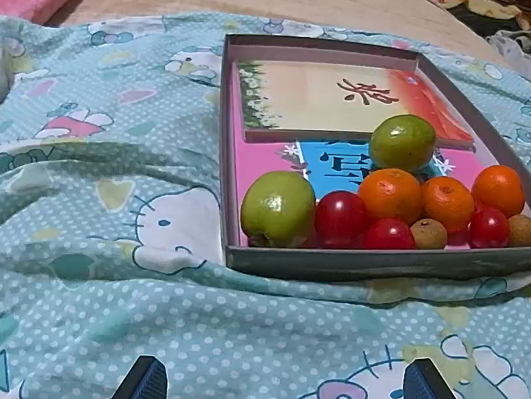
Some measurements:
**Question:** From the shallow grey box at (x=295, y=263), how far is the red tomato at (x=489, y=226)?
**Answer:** Roughly 13.0 cm

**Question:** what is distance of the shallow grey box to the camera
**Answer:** Roughly 19.2 cm

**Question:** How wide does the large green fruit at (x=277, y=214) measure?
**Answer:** Roughly 3.7 cm

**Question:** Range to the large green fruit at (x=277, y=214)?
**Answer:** Roughly 19.4 cm

